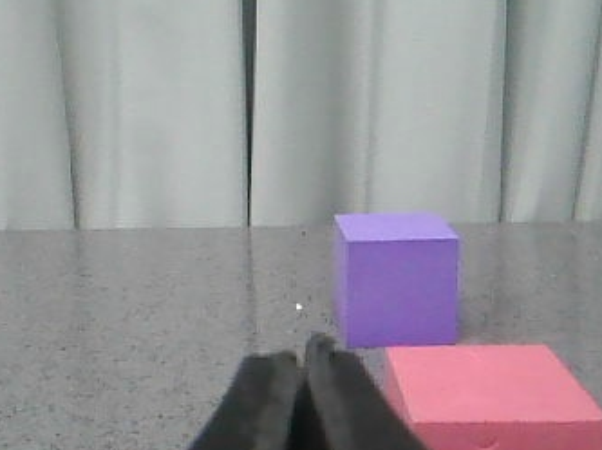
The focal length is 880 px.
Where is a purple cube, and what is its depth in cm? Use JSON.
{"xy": [395, 255], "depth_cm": 47.2}
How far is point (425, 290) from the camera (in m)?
0.477
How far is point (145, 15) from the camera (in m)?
0.694
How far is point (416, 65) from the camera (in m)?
0.704
